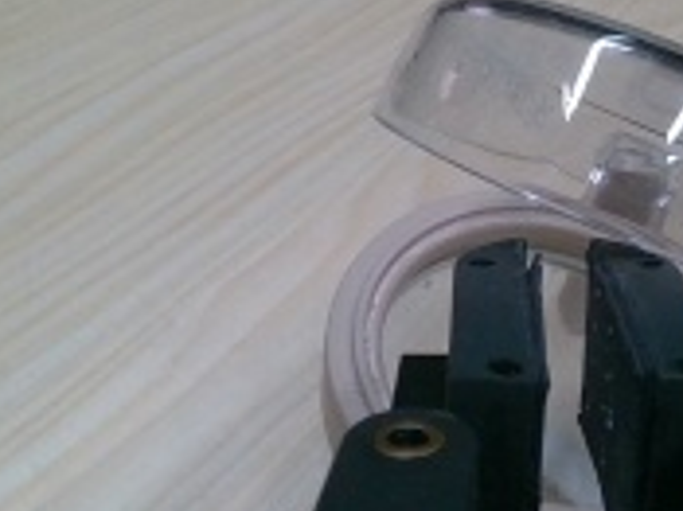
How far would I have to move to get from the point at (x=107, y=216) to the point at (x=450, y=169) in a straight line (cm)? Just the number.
11.8
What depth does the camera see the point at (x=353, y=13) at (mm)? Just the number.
377
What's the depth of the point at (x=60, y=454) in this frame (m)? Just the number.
0.237
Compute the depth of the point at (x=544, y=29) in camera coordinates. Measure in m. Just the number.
0.105
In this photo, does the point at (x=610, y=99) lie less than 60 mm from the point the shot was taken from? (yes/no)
No.
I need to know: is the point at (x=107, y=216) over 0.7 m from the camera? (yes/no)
No.
